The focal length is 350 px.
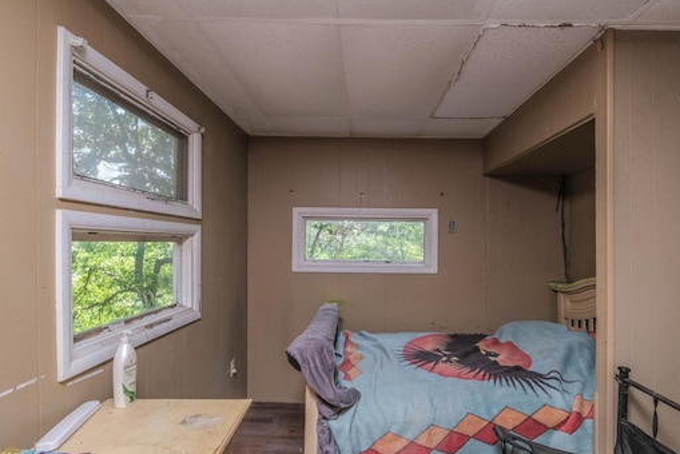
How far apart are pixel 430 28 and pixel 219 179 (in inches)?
63.2

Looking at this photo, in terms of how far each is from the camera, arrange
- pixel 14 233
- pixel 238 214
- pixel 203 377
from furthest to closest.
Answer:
pixel 238 214
pixel 203 377
pixel 14 233

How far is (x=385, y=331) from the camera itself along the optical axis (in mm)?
2912

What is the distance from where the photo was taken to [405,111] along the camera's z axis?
241 centimetres

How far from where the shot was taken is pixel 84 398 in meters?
1.20

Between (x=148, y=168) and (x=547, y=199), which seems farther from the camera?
(x=547, y=199)

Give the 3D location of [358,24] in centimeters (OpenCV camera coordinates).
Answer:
(8, -81, 148)

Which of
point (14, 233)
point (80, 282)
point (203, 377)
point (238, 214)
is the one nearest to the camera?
point (14, 233)

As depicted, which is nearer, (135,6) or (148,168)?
(135,6)

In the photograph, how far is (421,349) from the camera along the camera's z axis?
226 centimetres

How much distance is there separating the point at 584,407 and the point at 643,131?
1.21 m

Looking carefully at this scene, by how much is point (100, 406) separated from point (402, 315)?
2.20 meters

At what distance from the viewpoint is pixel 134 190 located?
5.11ft

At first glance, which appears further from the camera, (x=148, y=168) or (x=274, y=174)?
(x=274, y=174)

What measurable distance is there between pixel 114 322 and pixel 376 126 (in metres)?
2.09

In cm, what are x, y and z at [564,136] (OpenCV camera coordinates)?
(120, -47, 186)

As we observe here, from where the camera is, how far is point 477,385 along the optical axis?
64.5 inches

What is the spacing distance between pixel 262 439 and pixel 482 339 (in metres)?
1.69

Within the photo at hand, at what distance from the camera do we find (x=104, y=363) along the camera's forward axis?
1290 mm

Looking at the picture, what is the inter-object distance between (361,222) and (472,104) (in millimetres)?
1261

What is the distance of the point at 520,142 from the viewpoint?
7.49 ft

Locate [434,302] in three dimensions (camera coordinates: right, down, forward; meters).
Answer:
(0.81, 0.65, 2.93)

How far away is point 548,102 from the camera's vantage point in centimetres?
194
